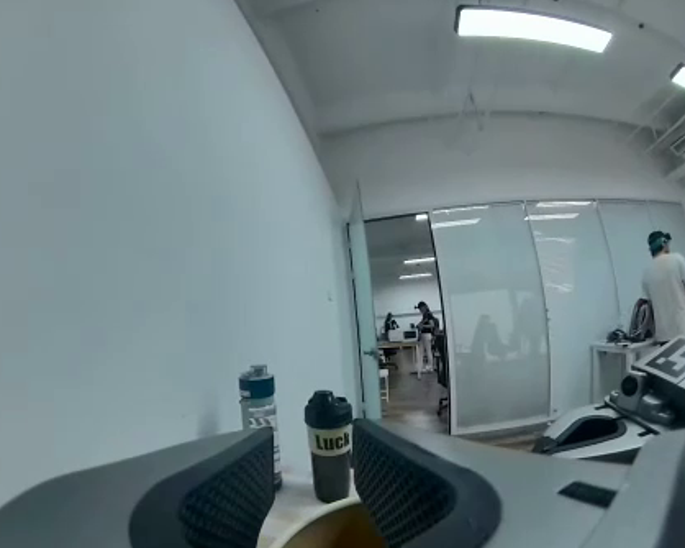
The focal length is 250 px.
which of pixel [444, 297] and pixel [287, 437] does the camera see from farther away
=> Pixel [444, 297]
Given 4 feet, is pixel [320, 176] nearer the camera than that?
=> No
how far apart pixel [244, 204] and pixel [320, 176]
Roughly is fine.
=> 5 feet
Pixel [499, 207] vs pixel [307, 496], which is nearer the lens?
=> Pixel [307, 496]
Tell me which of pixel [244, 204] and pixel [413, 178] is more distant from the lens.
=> Pixel [413, 178]
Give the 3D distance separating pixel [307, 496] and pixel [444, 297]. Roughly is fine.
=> 8 feet
